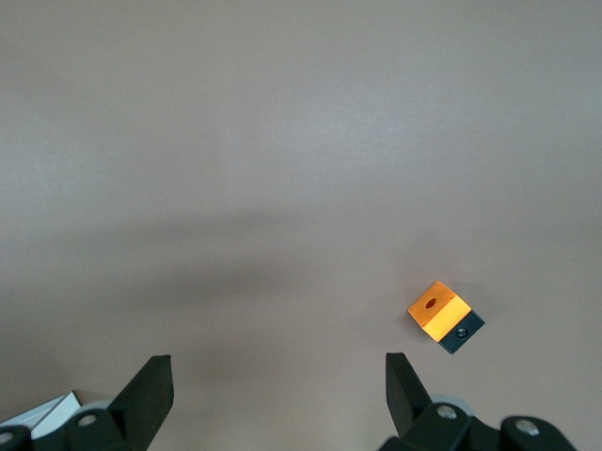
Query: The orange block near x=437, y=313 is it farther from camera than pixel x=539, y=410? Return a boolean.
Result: false
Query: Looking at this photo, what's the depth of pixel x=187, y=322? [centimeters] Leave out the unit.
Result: 60.0
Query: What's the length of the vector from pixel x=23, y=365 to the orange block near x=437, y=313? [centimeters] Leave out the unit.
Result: 67.8
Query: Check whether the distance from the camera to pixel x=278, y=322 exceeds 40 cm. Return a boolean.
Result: true
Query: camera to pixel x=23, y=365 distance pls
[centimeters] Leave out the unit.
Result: 60.4
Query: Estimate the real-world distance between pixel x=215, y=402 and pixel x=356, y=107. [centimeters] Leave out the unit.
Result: 54.3
